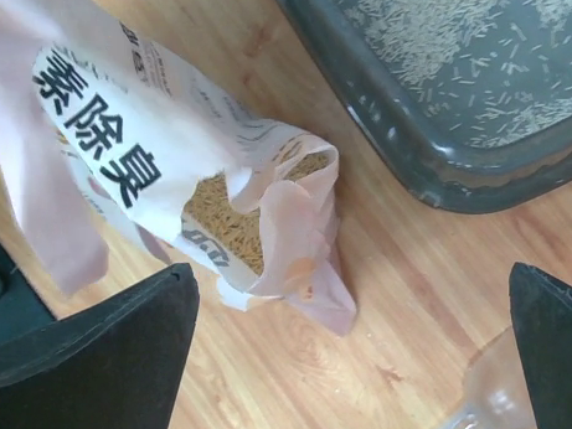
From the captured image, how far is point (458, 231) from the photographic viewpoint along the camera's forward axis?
396 mm

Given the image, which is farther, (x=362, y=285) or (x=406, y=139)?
(x=362, y=285)

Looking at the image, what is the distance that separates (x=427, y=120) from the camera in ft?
0.937

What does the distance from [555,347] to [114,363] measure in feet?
0.294

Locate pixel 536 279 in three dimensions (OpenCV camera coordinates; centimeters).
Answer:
(6.0, 1.6, 12.1)

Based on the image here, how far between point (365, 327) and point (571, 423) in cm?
32.3

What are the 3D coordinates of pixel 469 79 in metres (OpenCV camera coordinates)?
(0.137, -0.100, 0.380)

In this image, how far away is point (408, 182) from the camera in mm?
335

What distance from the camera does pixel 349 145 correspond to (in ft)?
1.350

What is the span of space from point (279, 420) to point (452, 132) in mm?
271

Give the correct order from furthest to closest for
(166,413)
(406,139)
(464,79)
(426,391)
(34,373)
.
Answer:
1. (426,391)
2. (464,79)
3. (406,139)
4. (166,413)
5. (34,373)

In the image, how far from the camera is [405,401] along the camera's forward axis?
416mm

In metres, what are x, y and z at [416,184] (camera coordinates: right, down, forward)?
(0.084, -0.019, 0.332)

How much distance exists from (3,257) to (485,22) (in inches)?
17.35

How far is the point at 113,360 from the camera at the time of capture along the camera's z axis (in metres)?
0.104

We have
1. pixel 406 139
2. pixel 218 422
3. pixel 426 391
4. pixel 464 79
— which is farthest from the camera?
pixel 218 422

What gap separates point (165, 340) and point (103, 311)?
2.2 centimetres

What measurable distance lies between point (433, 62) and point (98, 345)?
1.146ft

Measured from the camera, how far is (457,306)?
1.314ft

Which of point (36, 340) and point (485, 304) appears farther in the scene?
point (485, 304)

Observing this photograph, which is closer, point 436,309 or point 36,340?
point 36,340

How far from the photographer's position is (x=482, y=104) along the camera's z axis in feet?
1.245

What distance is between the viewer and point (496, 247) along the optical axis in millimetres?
390
